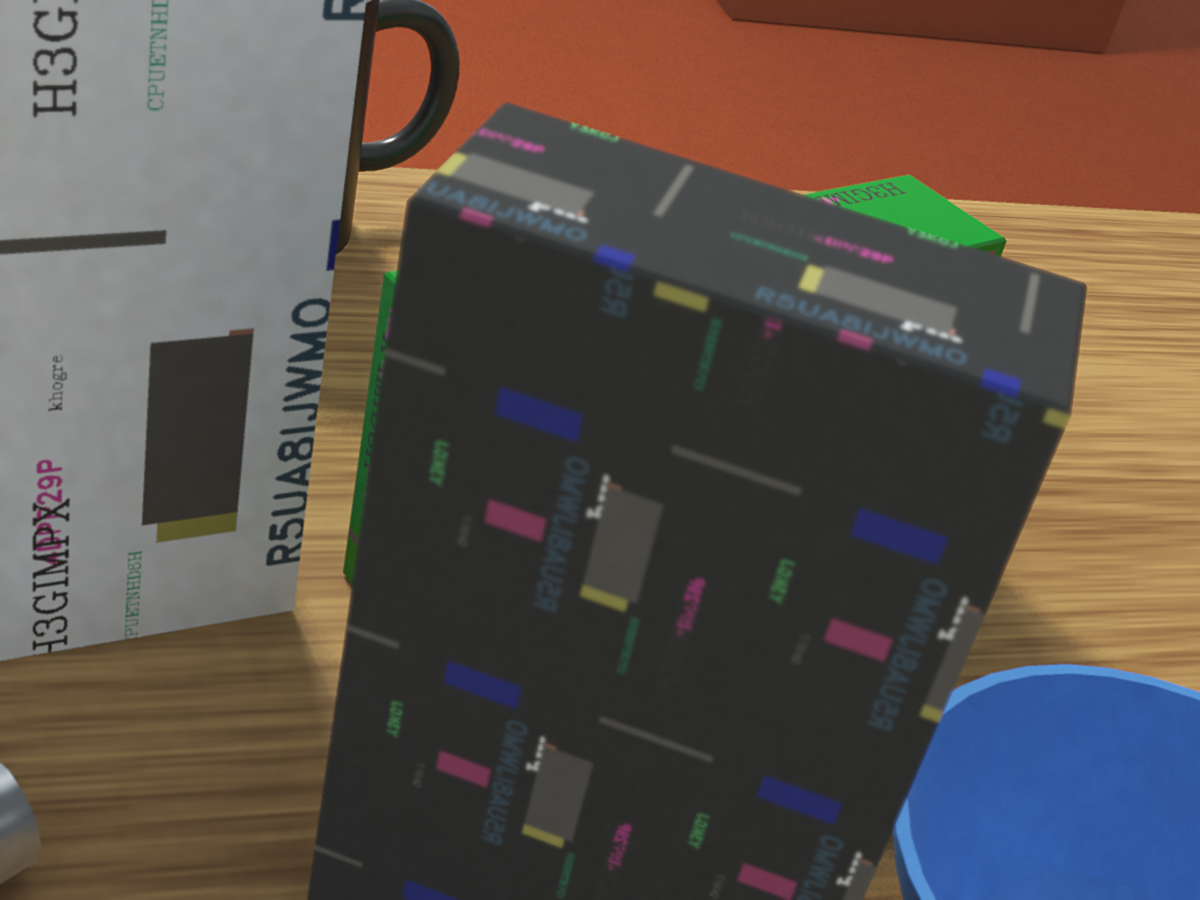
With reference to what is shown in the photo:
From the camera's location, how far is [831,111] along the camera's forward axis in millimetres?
2503

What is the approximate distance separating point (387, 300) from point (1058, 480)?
252 millimetres

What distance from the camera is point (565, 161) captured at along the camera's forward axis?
0.833 ft

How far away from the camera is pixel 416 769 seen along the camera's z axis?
29.4cm

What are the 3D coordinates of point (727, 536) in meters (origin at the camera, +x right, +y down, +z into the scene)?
(0.019, 0.013, 0.249)

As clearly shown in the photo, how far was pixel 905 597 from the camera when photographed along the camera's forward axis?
0.246 metres

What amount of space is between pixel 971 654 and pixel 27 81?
0.283 m

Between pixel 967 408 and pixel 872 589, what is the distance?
0.034 metres

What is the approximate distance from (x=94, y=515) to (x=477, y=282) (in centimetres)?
17.0

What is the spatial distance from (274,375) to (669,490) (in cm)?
15.2

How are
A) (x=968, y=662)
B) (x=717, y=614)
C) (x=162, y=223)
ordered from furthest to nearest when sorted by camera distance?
(x=968, y=662) → (x=162, y=223) → (x=717, y=614)

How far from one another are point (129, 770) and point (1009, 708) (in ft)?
0.650

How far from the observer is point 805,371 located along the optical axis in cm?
23.1

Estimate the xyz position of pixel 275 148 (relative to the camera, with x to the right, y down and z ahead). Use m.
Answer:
(-0.065, -0.061, 0.341)

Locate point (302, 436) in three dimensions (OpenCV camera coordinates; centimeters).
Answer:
(-6.8, -0.3, 38.8)

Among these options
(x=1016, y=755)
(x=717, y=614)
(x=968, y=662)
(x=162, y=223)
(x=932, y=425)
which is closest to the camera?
(x=932, y=425)

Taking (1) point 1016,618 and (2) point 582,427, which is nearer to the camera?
(2) point 582,427

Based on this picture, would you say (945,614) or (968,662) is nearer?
(945,614)

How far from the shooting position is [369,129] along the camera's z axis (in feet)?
7.080

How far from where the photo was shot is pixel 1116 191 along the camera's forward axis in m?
2.466

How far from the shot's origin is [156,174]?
332 mm

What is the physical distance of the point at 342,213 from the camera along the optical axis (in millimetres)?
559
